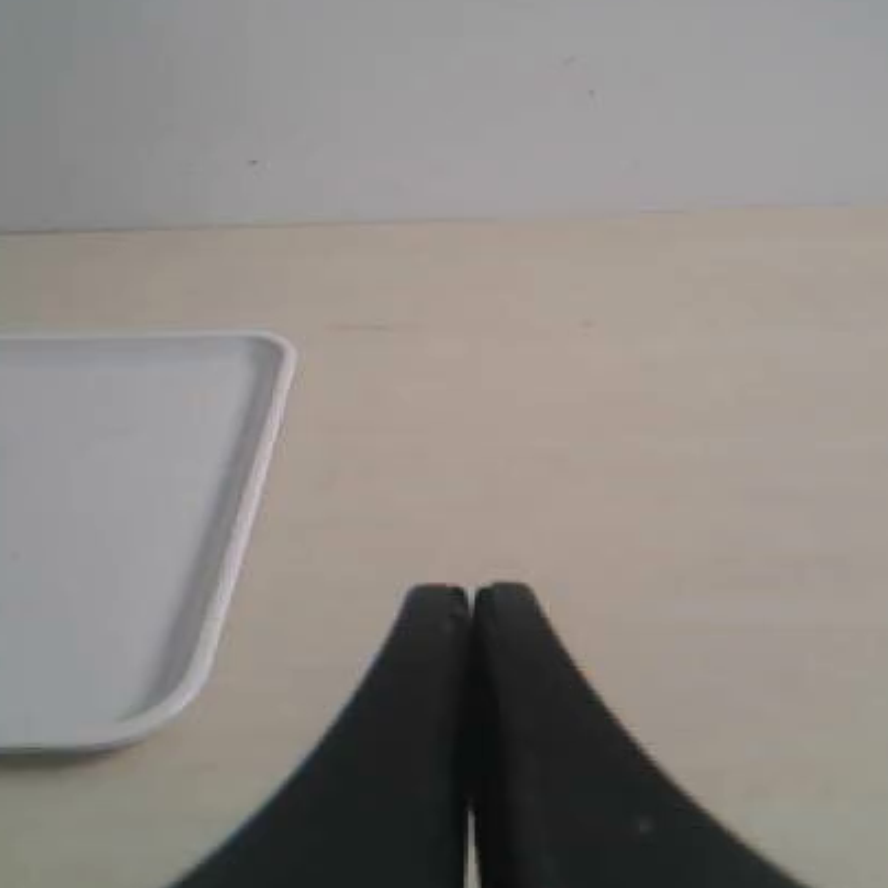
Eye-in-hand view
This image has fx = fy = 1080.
I need to know whether the tray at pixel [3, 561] is less than 6.1 inches from the hand's fingertips. (Y/N)
N

